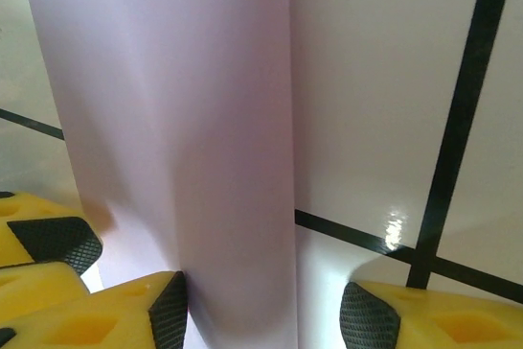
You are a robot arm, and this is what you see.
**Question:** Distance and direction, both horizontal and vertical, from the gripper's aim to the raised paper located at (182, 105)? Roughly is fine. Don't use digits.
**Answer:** Left by two centimetres, up by five centimetres.

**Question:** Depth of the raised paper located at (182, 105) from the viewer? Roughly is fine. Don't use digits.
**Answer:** Eight centimetres.

